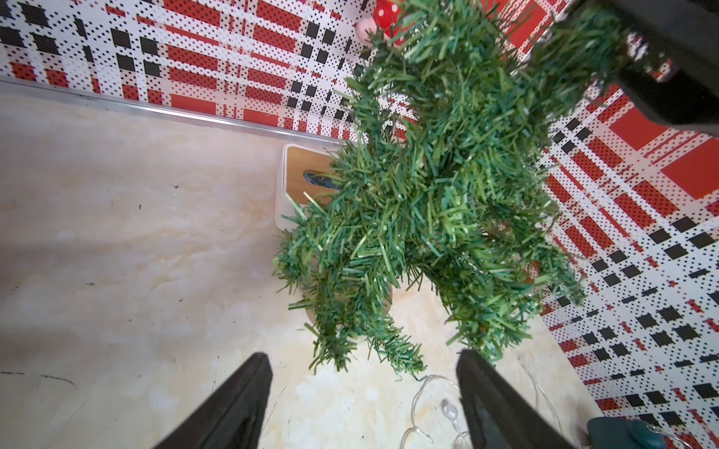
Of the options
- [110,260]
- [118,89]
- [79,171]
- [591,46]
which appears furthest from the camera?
[118,89]

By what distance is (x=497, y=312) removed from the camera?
0.157 metres

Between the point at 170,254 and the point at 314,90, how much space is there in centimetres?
39.1

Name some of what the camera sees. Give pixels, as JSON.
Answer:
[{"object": "white box", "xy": [282, 209]}]

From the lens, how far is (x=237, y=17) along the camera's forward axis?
0.386 metres

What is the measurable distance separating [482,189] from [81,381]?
1.110ft

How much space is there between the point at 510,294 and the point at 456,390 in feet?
0.887

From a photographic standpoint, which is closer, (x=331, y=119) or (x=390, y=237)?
(x=390, y=237)

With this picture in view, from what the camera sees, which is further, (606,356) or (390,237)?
(606,356)

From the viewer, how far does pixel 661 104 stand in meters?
0.140

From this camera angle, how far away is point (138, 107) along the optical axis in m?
0.400

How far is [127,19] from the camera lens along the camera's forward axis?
348mm

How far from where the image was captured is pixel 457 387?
35.9cm

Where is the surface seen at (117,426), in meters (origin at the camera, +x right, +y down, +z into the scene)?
(-0.198, 0.155, 0.203)

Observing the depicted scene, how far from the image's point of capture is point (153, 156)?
1.156 ft

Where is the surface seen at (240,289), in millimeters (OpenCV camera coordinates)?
(-148, 76, 304)

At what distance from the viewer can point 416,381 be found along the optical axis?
1.108 ft

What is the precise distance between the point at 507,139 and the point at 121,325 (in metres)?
0.353
